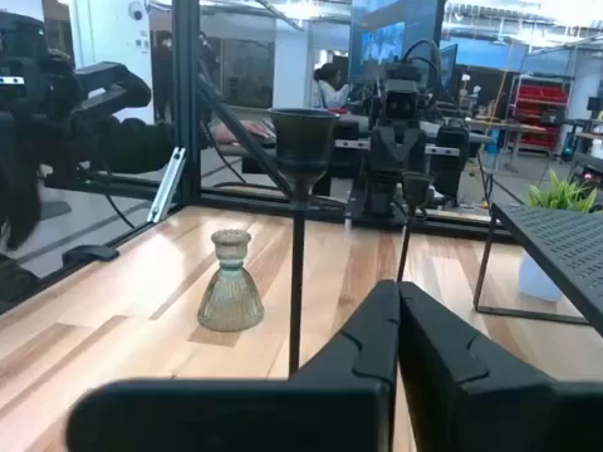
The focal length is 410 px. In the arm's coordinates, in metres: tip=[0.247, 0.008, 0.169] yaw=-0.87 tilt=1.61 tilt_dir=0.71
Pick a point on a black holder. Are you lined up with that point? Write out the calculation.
Black holder: pixel (303, 126)
Spot straight below the gripper: below the picture
Offset right in the picture: about -0.039 m
Offset up in the picture: about 0.084 m
Picture right, in the arm's axes = (cos(yaw), sin(yaw)) = (cos(-0.87), sin(-0.87)) = (0.645, -0.764)
Picture up, in the arm's axes = (-sin(yaw), cos(yaw)) = (0.764, 0.645)
Move = offset right * picture right + offset up * picture up = -0.039 * (0.645, -0.764) + 0.084 * (0.764, 0.645) = (0.039, 0.084) m
Goal = tip + move = (0.247, 0.008) + (0.039, 0.084) = (0.286, 0.092) m
Length of the move = sqrt(0.039^2 + 0.084^2) = 0.093 m
Lined up (within 0.02 m)? 0.093 >= 0.02, so no
